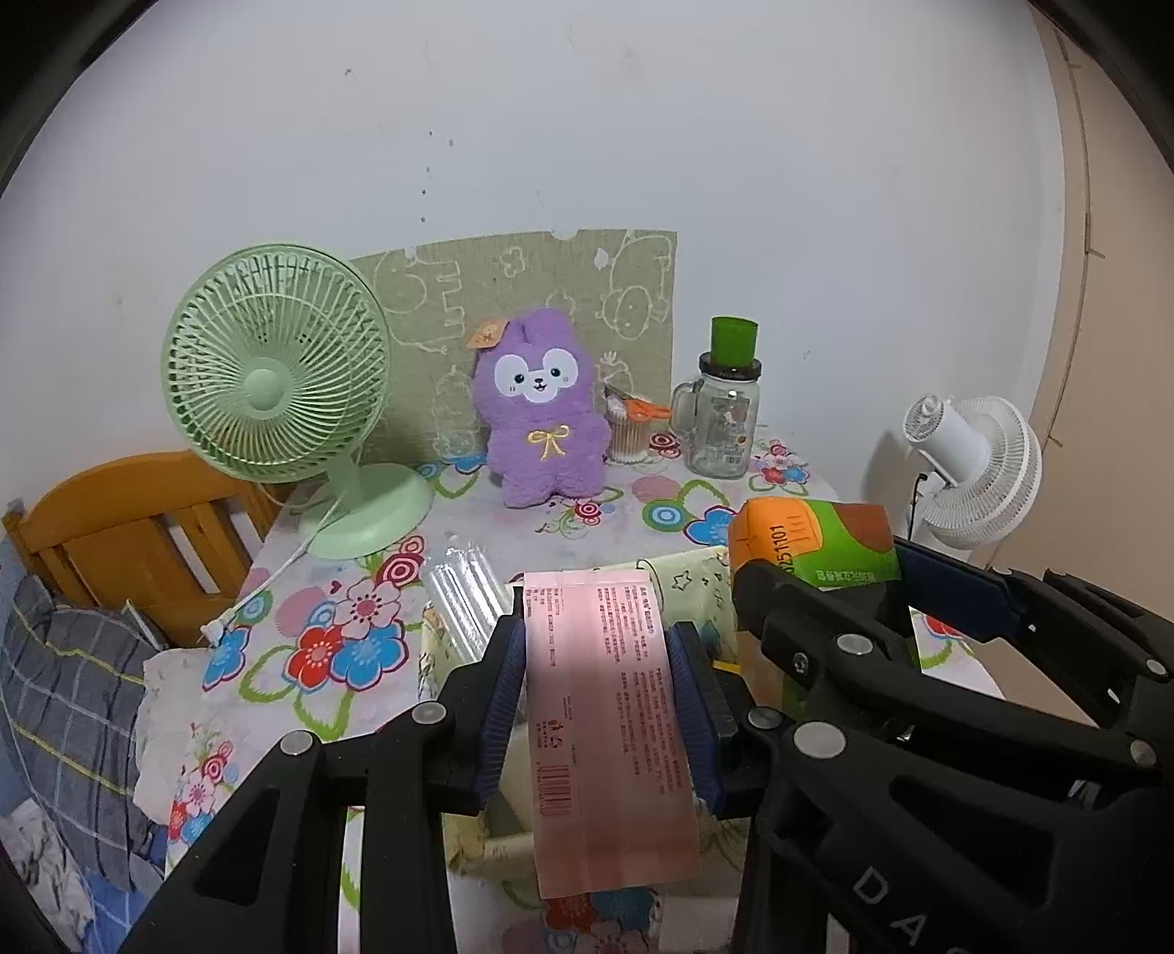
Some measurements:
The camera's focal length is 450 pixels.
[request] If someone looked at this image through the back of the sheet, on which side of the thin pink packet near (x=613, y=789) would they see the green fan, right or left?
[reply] Right
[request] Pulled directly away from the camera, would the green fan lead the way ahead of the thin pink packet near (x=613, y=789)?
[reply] Yes
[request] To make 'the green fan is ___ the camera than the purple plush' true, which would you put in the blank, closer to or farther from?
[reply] Closer to
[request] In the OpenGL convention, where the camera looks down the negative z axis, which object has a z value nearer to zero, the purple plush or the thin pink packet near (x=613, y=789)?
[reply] The thin pink packet
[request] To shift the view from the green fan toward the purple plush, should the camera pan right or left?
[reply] Right
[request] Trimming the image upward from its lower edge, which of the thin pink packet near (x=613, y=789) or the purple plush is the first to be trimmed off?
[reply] The thin pink packet
